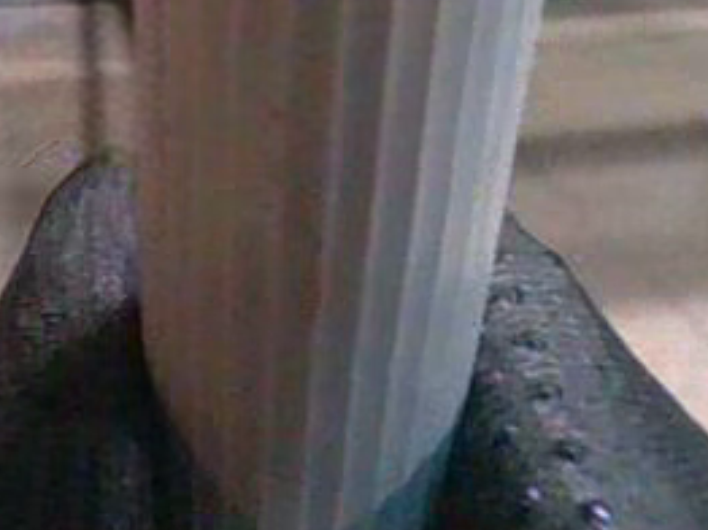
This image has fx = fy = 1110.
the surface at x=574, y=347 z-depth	74 mm.
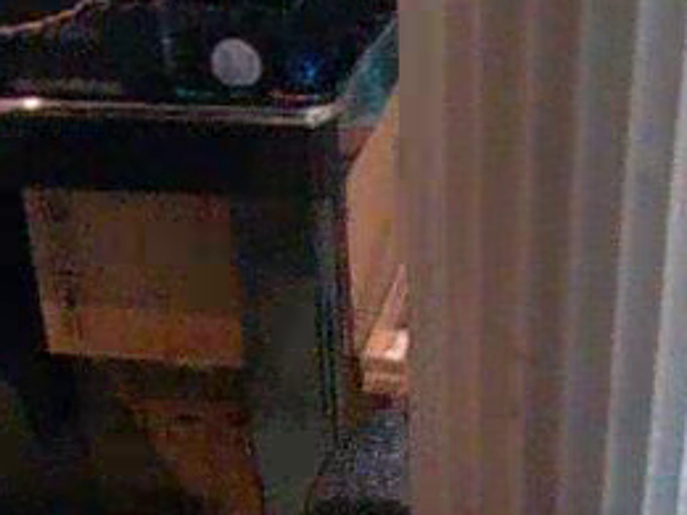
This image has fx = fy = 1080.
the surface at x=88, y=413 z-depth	1083 mm.
